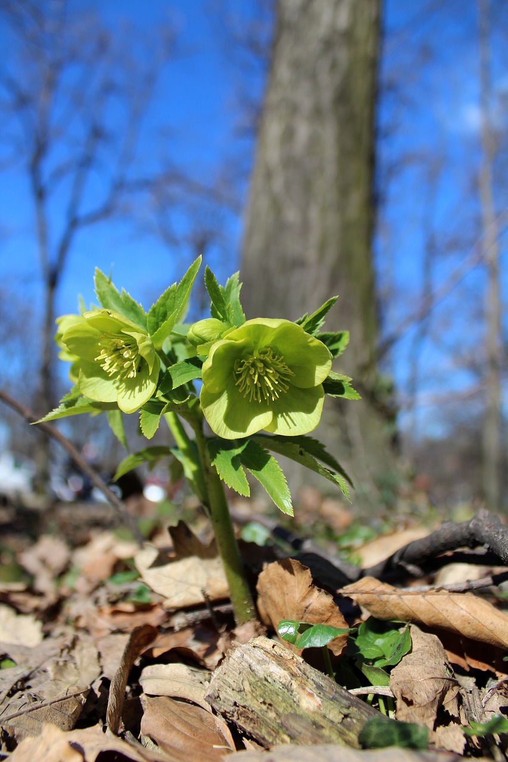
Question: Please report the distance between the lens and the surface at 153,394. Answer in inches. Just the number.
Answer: 10.5

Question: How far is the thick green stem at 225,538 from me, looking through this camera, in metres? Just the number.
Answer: 0.296

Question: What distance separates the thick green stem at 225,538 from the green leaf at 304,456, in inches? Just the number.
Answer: 2.4

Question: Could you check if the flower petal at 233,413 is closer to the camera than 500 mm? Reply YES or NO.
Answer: YES

